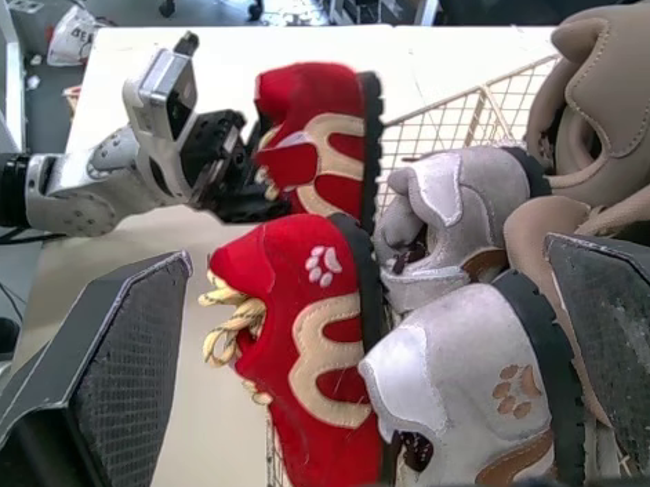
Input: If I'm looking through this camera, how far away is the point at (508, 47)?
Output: 0.745 meters.
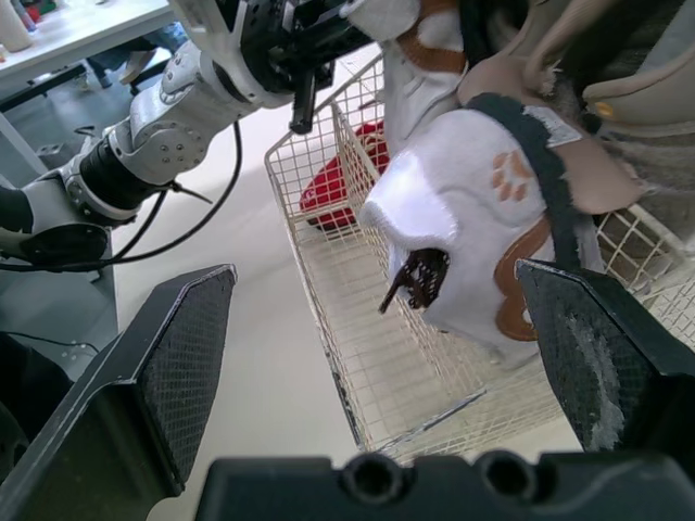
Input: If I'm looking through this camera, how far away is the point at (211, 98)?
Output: 0.293 meters.
